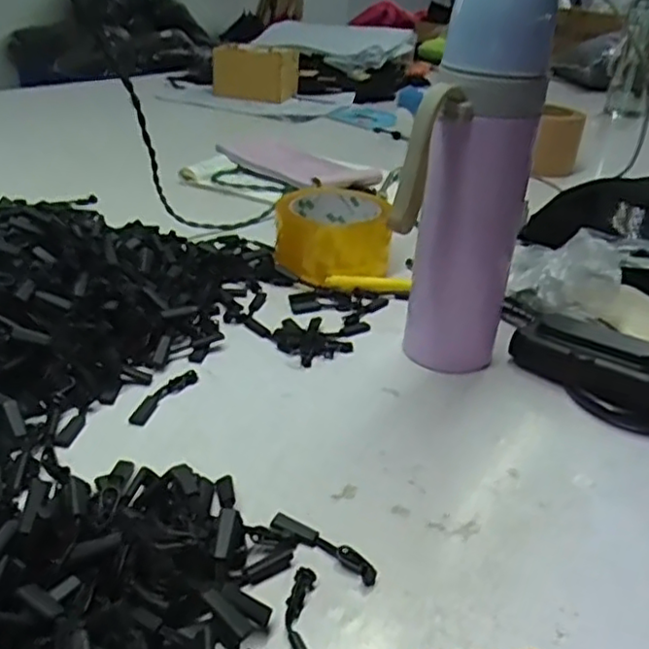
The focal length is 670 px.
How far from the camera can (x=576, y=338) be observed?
44.4 cm

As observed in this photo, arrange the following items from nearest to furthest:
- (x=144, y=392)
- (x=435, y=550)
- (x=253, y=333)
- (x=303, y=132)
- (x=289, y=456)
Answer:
(x=435, y=550)
(x=289, y=456)
(x=144, y=392)
(x=253, y=333)
(x=303, y=132)

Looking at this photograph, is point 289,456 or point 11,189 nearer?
point 289,456

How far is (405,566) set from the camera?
1.028 ft

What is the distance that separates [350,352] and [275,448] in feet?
0.368

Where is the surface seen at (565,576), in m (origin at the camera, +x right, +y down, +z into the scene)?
(0.114, 0.119, 0.315)

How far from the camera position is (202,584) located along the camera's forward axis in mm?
275

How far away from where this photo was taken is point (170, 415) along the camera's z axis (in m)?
0.403

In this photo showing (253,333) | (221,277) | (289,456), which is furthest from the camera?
(221,277)

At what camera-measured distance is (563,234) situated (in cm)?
64.5

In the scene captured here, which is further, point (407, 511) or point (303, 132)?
point (303, 132)

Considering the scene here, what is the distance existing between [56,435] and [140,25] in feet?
8.371

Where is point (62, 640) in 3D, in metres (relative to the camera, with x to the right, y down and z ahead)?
(-0.098, 0.118, 0.248)

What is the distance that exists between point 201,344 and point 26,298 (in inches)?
4.56

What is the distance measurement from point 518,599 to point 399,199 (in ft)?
0.702

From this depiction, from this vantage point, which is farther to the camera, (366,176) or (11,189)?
(11,189)

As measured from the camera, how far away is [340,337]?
1.596ft

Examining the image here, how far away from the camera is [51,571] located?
0.926 ft

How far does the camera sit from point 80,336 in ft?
1.356

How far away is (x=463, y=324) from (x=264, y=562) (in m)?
0.234

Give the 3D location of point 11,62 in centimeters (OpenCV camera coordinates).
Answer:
(-111.4, -93.1, 236.6)

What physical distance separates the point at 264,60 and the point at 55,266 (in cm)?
86.7

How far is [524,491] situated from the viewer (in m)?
0.362
